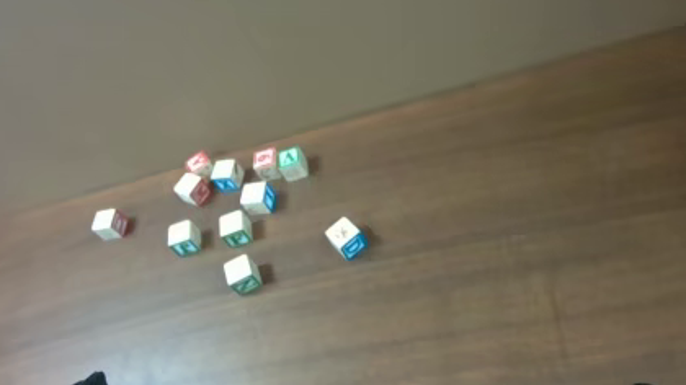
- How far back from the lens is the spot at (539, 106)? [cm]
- About 64.8 cm
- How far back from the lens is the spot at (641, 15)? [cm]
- About 64.8 cm
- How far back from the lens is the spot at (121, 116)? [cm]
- About 72.6 cm
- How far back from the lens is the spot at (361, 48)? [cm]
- About 66.3 cm
